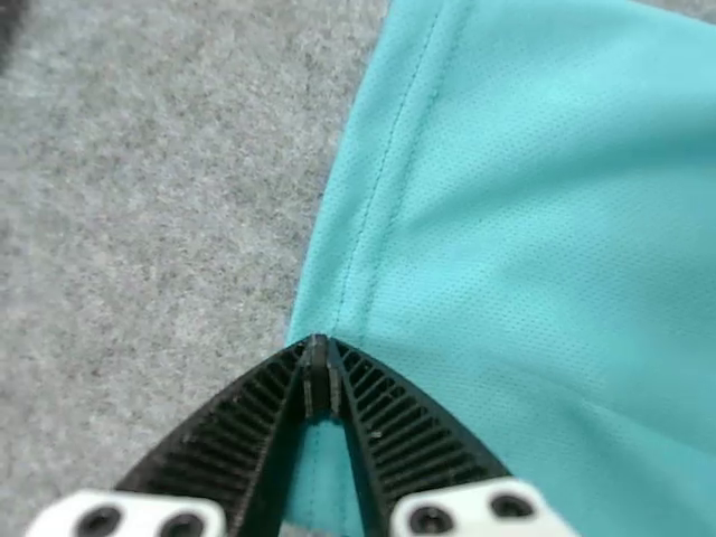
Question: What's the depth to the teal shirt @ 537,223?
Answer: Close to 12.8 cm.

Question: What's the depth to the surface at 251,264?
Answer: Close to 13.8 cm.

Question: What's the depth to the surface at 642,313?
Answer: Close to 12.4 cm.

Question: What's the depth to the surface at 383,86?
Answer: Close to 13.3 cm.

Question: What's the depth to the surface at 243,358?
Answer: Close to 13.7 cm.

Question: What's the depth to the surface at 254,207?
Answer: Close to 14.0 cm.

